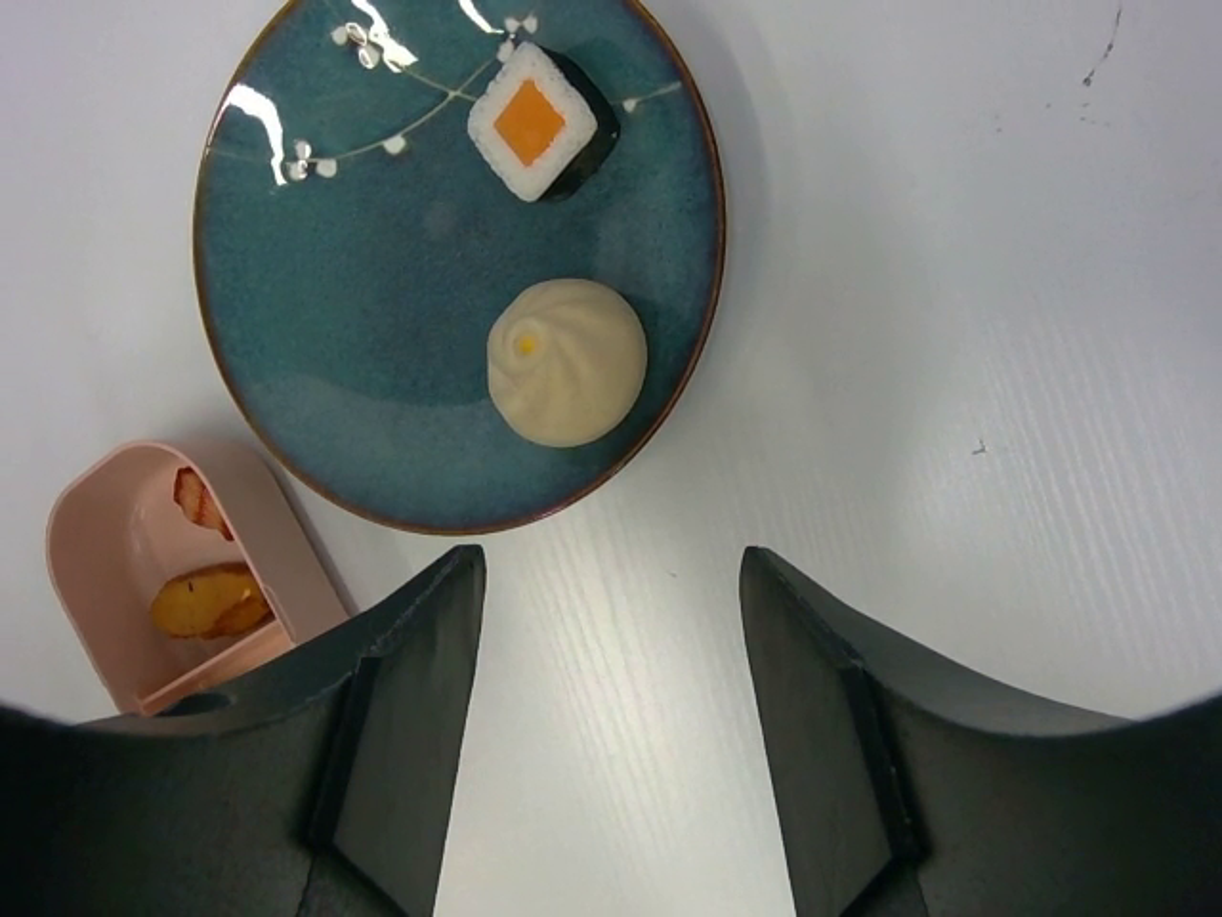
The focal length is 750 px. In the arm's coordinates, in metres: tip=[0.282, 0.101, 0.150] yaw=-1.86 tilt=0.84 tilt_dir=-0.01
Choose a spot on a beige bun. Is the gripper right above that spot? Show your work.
Beige bun: pixel (568, 362)
Where the gripper would land: (725, 490)
Offset right in the image ≈ -0.042 m
Offset up in the image ≈ 0.046 m
Image right, in the arm's axes = (cos(yaw), sin(yaw)) = (cos(-1.86), sin(-1.86)) = (-0.285, -0.958)
Image up, in the arm's axes = (-sin(yaw), cos(yaw)) = (0.958, -0.285)
Move = offset right × image right + offset up × image up = -0.042 × (-0.285, -0.958) + 0.046 × (0.958, -0.285) = (0.056, 0.027) m
Target = tip + move = (0.282, 0.101) + (0.056, 0.027) = (0.338, 0.128) m
Distance to move = √(0.056² + 0.027²) = 0.062 m
Lined up (within 0.02 m)? 0.062 ≥ 0.02, so no
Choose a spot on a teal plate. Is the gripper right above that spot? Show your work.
Teal plate: pixel (344, 344)
Where the gripper would land: (725, 490)
Offset right in the image ≈ -0.153 m
Offset up in the image ≈ 0.059 m
Image right, in the arm's axes = (cos(yaw), sin(yaw)) = (cos(-1.86), sin(-1.86)) = (-0.285, -0.958)
Image up, in the arm's axes = (-sin(yaw), cos(yaw)) = (0.958, -0.285)
Move = offset right × image right + offset up × image up = -0.153 × (-0.285, -0.958) + 0.059 × (0.958, -0.285) = (0.100, 0.130) m
Target = tip + move = (0.282, 0.101) + (0.100, 0.130) = (0.382, 0.231) m
Distance to move = √(0.100² + 0.130²) = 0.164 m
Lined up (within 0.02 m)? 0.164 ≥ 0.02, so no
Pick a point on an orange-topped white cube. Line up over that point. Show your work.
Orange-topped white cube: pixel (539, 121)
Where the gripper would land: (725, 490)
Offset right in the image ≈ -0.056 m
Offset up in the image ≈ 0.128 m
Image right, in the arm's axes = (cos(yaw), sin(yaw)) = (cos(-1.86), sin(-1.86)) = (-0.285, -0.958)
Image up, in the arm's axes = (-sin(yaw), cos(yaw)) = (0.958, -0.285)
Move = offset right × image right + offset up × image up = -0.056 × (-0.285, -0.958) + 0.128 × (0.958, -0.285) = (0.139, 0.017) m
Target = tip + move = (0.282, 0.101) + (0.139, 0.017) = (0.421, 0.118) m
Distance to move = √(0.139² + 0.017²) = 0.140 m
Lined up to begin with (within 0.02 m)? 0.140 ≥ 0.02, so no
